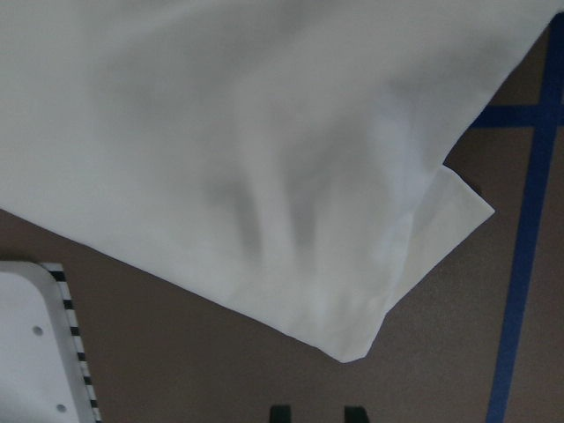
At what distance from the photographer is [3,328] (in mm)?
254

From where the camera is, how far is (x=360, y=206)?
203mm

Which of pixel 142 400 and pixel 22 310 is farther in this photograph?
pixel 142 400

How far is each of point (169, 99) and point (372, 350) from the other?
17.7 centimetres

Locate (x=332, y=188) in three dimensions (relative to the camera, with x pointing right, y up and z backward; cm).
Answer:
(2.5, 1.1, -20.3)

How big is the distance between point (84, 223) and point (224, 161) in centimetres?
8.8

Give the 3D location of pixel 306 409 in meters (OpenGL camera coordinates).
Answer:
(0.015, -0.125, -0.256)

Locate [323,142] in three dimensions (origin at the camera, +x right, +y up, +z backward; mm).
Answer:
(19, 32, -195)

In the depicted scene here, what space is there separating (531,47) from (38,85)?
23.1 centimetres

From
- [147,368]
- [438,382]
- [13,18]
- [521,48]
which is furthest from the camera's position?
[147,368]

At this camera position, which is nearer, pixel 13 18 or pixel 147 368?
pixel 13 18

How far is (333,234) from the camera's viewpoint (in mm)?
210

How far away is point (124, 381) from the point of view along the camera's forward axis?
0.266 metres

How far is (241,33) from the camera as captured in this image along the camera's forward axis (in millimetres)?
185

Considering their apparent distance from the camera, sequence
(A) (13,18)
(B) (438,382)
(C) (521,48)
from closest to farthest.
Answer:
(C) (521,48), (A) (13,18), (B) (438,382)

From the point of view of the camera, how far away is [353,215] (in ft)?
0.673

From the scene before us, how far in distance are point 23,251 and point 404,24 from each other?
241mm

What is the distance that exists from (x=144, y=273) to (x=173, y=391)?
0.086 meters

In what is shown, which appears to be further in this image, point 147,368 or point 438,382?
point 147,368

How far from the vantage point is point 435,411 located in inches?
9.65

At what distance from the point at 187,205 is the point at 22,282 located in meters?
0.113

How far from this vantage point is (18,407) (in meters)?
0.278

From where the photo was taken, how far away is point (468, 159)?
193 millimetres
